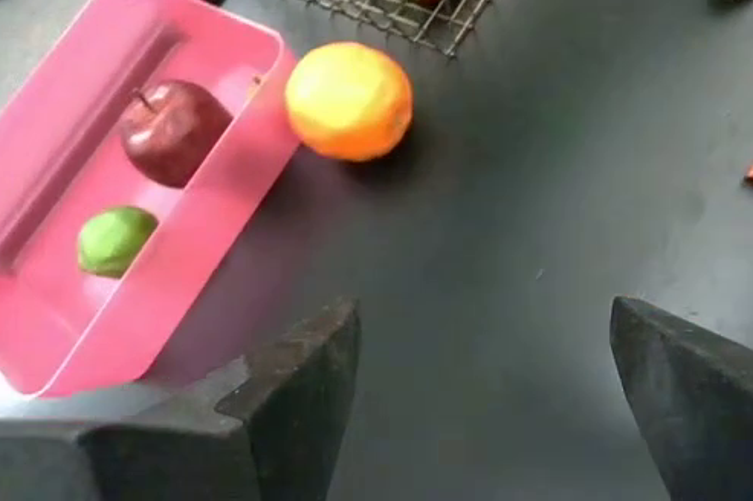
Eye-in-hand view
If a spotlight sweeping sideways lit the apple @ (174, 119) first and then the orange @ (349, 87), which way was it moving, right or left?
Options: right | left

right

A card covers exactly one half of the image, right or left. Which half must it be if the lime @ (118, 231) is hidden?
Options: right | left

left

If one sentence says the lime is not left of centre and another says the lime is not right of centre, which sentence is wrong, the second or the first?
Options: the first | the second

the first

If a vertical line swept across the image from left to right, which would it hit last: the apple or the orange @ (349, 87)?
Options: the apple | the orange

the orange

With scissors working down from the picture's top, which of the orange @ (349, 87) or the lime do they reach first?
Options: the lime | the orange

the orange

